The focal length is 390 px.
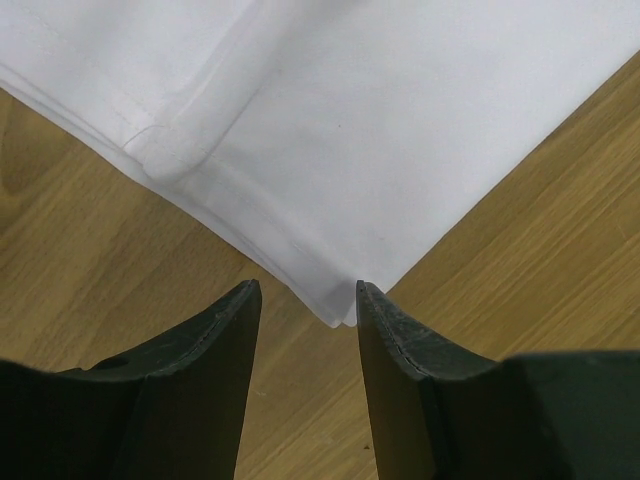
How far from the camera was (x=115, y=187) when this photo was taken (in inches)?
5.91

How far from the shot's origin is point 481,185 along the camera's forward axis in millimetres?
165

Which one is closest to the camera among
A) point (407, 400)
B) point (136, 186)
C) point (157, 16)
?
point (407, 400)

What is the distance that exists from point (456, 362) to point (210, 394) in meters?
0.054

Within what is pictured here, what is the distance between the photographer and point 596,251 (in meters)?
0.186

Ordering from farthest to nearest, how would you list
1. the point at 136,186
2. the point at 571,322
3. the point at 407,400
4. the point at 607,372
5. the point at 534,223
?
1. the point at 571,322
2. the point at 534,223
3. the point at 136,186
4. the point at 407,400
5. the point at 607,372

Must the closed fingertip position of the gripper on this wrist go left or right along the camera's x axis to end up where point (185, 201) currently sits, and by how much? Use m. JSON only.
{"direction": "left", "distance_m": 0.049}

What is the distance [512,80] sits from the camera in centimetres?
14.8

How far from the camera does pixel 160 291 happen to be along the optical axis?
0.170 metres

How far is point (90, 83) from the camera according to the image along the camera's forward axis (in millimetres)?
134

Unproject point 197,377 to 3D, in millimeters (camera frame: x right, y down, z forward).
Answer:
(-25, 27, 78)

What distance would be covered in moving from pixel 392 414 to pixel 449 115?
11.7 centimetres

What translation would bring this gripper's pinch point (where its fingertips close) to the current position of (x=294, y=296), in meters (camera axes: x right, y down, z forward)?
(-0.007, 0.007, 0.029)

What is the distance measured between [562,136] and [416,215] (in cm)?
6.8

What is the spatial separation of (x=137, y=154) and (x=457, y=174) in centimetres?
12.6

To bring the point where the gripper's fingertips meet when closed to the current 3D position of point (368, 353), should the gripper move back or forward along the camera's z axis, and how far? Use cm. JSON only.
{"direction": "back", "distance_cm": 3.4}

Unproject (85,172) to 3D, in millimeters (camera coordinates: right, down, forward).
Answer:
(-90, -28, 147)

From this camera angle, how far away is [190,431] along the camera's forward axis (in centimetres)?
7.5

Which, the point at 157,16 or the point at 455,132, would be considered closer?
the point at 157,16

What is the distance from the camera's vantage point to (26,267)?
15.8 centimetres

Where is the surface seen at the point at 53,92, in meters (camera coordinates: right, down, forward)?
(-0.093, -0.053, 0.134)

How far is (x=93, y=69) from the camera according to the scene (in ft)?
0.435

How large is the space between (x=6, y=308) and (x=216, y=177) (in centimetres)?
10.8

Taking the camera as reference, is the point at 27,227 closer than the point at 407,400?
No

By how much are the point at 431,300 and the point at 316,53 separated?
11.9cm

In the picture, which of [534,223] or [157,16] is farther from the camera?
[534,223]

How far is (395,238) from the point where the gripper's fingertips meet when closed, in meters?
0.047
